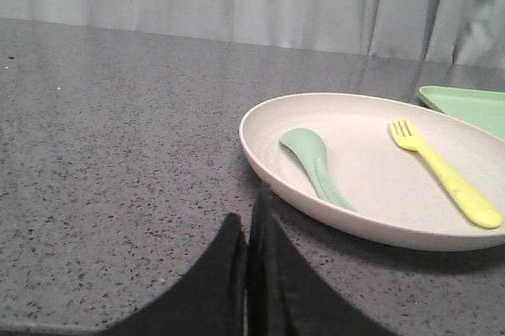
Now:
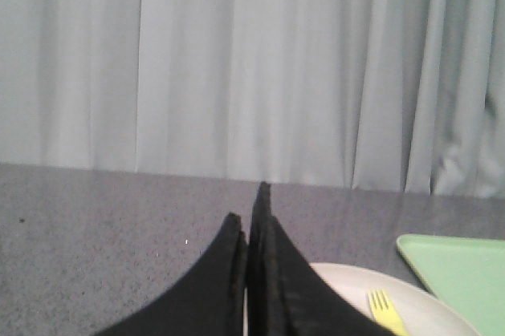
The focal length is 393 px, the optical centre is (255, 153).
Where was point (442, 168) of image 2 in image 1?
[469, 34]
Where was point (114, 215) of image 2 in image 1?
[112, 60]
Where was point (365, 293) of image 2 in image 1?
[387, 123]
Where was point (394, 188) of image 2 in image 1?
[414, 56]
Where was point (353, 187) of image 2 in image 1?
[370, 53]
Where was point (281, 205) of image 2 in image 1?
[292, 64]
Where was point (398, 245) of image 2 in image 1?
[420, 93]
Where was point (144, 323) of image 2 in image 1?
on the gripper
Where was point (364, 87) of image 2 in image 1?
out of view
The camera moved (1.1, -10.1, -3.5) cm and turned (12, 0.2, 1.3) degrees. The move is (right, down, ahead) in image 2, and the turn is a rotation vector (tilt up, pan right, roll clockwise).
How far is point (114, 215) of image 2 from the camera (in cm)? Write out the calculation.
Same point in image 1: (112, 60)
Lens distortion: small
Corrected for the turn = (112, 60) rotated by (-12, -0.2, -1.3) degrees = (113, 147)
Parallax in y = 147 - 215 = -68 px
Pixels from centre = 147 - 153 = -6 px
Depth = (focal length · move down - pixels from centre · move ahead) / parallax = (393 · (-10.1) - (-6) · (-3.5)) / (-68) = (-3969.3 - 21) / (-68) = -3990.3 / (-68) = 58.7 cm
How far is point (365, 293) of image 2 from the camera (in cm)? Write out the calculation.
Same point in image 1: (387, 123)
Lens distortion: small
Corrected for the turn = (387, 123) rotated by (-12, -0.2, -1.3) degrees = (386, 203)
Parallax in y = 203 - 293 = -90 px
Pixels from centre = 203 - 153 = 50 px
Depth = (focal length · move down - pixels from centre · move ahead) / parallax = (393 · (-10.1) - 50 · (-3.5)) / (-90) = (-3969.3 - (-175)) / (-90) = -3794.3 / (-90) = 42.2 cm
